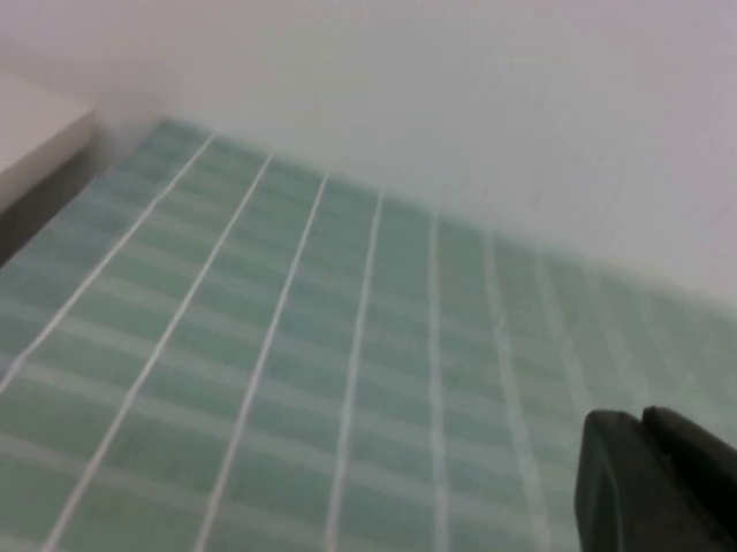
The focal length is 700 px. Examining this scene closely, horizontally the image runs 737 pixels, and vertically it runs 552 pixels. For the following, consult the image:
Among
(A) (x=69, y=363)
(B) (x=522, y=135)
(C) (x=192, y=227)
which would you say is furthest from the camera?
(B) (x=522, y=135)

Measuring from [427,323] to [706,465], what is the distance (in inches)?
13.42

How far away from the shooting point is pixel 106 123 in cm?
54.4

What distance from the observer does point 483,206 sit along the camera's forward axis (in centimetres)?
56.6

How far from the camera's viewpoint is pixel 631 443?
0.10 metres

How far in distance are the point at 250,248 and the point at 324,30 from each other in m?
0.17

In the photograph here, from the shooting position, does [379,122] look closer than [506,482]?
No

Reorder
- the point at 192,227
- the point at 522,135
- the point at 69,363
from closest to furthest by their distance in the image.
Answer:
the point at 69,363
the point at 192,227
the point at 522,135

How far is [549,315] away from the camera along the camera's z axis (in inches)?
19.40

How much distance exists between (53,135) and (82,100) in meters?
0.06

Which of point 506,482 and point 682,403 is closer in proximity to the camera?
point 506,482

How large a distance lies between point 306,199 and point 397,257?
0.08m

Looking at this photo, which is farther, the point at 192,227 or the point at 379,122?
the point at 379,122

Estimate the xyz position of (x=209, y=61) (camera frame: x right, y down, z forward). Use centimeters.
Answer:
(-11.1, -16.3, 51.1)

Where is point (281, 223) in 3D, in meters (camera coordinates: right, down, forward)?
(-0.054, -0.042, 0.477)

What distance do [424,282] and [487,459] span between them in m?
0.15

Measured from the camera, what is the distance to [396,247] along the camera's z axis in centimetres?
50.0

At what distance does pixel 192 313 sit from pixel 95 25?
0.849 feet

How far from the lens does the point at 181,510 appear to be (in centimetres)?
27.6

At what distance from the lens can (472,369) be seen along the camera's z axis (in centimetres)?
41.0

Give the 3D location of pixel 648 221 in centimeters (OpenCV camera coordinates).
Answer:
(22.9, -5.1, 56.0)

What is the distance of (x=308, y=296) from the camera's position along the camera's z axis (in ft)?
1.37

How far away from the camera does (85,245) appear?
1.285ft
